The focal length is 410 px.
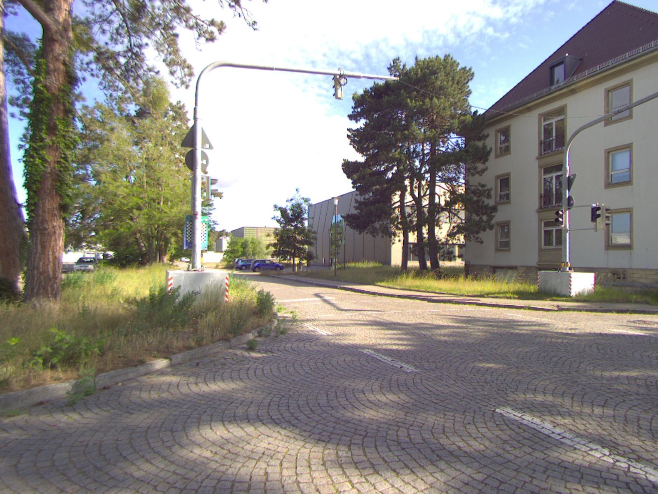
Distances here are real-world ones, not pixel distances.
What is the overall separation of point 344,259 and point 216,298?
130 ft

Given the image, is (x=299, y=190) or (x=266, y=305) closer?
(x=266, y=305)

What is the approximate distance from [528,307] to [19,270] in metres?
13.9

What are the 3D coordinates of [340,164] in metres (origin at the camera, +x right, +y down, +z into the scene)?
(0.98, -6.57, 34.20)

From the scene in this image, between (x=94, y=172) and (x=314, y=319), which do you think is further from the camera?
(x=94, y=172)

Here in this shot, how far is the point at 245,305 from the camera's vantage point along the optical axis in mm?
9042

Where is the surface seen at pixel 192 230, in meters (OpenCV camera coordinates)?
(-3.50, -0.39, 10.46)

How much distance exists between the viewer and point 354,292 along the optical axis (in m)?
16.9

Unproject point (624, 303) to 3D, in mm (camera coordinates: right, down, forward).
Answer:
(9785, 1799, 13635)

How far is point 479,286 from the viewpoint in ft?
57.7

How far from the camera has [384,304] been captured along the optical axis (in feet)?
41.1

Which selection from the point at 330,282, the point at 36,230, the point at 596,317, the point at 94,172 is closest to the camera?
the point at 36,230

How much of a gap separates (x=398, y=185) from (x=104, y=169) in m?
25.2

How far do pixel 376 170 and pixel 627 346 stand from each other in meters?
25.6

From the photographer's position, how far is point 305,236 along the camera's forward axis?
1485 inches

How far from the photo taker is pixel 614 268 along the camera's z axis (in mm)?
23612

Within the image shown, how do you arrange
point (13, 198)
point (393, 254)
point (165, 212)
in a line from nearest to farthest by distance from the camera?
point (13, 198)
point (165, 212)
point (393, 254)

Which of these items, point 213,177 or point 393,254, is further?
point 393,254

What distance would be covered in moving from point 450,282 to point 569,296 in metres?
4.85

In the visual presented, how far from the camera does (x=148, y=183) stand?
43.2 meters

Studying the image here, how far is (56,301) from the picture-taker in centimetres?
902

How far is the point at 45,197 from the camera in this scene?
8657 mm

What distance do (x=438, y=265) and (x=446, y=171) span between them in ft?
28.9
